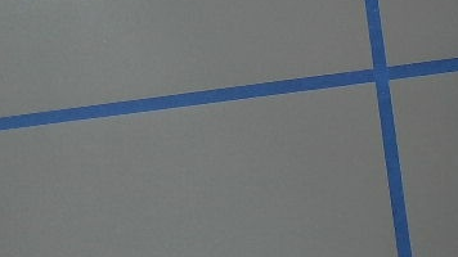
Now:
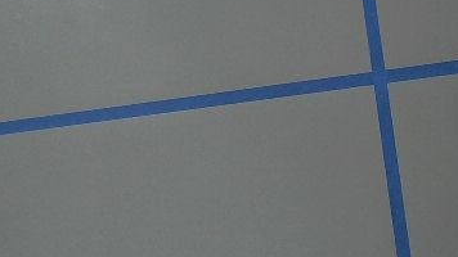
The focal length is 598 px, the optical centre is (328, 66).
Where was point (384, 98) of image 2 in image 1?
[385, 95]
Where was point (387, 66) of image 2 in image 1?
[388, 63]
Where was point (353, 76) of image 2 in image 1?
[355, 73]
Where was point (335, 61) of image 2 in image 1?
[336, 57]
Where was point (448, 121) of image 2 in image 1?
[449, 118]
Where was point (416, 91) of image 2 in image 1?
[417, 89]
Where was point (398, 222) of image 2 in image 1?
[398, 220]
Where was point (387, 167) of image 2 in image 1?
[388, 164]
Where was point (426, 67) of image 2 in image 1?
[428, 64]
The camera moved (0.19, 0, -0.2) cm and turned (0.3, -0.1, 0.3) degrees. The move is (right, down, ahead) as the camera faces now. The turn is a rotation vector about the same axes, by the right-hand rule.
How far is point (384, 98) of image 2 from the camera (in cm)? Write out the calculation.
Same point in image 1: (385, 95)
Lens distortion: small
Corrected for the turn = (385, 95) rotated by (-0.3, 0.1, -0.3) degrees = (386, 98)
Shift in x = 386 - 384 = 2 px, too small to triangulate
Estimated depth ≈ 44.2 cm
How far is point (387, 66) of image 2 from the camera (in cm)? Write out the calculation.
Same point in image 1: (388, 63)
Lens distortion: small
Corrected for the turn = (388, 63) rotated by (-0.3, 0.1, -0.3) degrees = (389, 66)
Shift in x = 389 - 387 = 2 px, too small to triangulate
Estimated depth ≈ 44.4 cm
